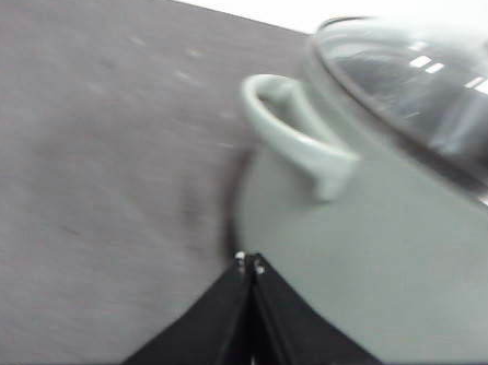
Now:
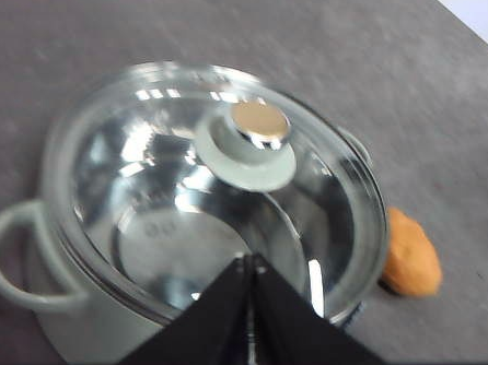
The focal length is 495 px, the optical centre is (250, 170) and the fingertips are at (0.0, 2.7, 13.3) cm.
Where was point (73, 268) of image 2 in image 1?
[346, 122]
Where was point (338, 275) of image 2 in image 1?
out of view
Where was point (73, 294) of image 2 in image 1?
[340, 153]
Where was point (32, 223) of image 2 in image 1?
[288, 96]
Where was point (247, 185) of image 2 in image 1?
out of view
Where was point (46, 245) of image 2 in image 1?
[305, 111]
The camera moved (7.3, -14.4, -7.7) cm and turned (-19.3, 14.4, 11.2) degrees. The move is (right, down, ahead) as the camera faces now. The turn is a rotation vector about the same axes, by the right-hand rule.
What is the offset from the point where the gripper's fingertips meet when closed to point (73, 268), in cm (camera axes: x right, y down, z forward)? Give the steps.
Match in image 1: (346, 122)
Lens distortion: small
With the camera's turn undone = (346, 122) rotated by (19.3, -14.4, -11.2) degrees = (194, -64)
Parallax in y = -64 - 268 = -332 px
Pixels from centre = -64 - 170 = -234 px
Depth = (focal length * move down - pixels from centre * move ahead) / parallax = (495 * (-14.4) - (-234) * (-7.7)) / (-332) = (-7128 - 1801.8) / (-332) = -8929.8 / (-332) = 26.9 cm
Right of the camera = (x - centre x) * depth / focal length = (73 - 250) * 26.9 / 495 = -9.6 cm
Down from the camera = (y - centre y) * depth / focal length = (268 - 170) * 26.9 / 495 = 5.3 cm
Offset = (right, down, depth) - fingertips = (-9.6, 5.3, 26.9) - (0.0, 2.7, 13.3) = (-9.6, 2.6, 13.6) cm
Between the fingers? no
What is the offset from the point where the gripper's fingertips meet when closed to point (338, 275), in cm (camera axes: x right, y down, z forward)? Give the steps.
Match in image 1: out of view, so can't triangulate
Estimated depth ≈ 34.3 cm
Right of the camera = (x - centre x) * depth / focal length = (338 - 250) * 34.3 / 495 = 6.1 cm
Down from the camera = (y - centre y) * depth / focal length = (275 - 170) * 34.3 / 495 = 7.3 cm
Offset = (right, down, depth) - fingertips = (6.1, 7.3, 34.3) - (0.0, 2.7, 13.3) = (6.1, 4.6, 21.0) cm
Between the fingers? no
